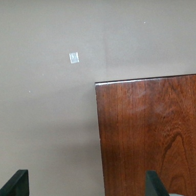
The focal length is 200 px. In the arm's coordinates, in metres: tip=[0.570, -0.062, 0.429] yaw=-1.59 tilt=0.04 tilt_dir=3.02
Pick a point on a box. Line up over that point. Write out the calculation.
Box: pixel (164, 144)
Where the gripper would land: (97, 103)
Gap right in the image ≈ 0.138 m
Gap up in the image ≈ -0.056 m
Image right, in the arm's axes = (cos(yaw), sin(yaw)) = (cos(-1.59), sin(-1.59)) = (-0.019, -1.000)
Image up, in the arm's axes = (-sin(yaw), cos(yaw)) = (1.000, -0.019)
Move = gap right × image right + gap up × image up = 0.138 × (-0.019, -1.000) + (-0.056) × (1.000, -0.019) = (-0.059, -0.137) m
Goal = tip + move = (0.570, -0.062) + (-0.059, -0.137) = (0.511, -0.199) m
Length of the move = √((-0.059)² + (-0.137)²) = 0.149 m
Lined up already (within 0.02 m)? 0.149 ≥ 0.02, so no
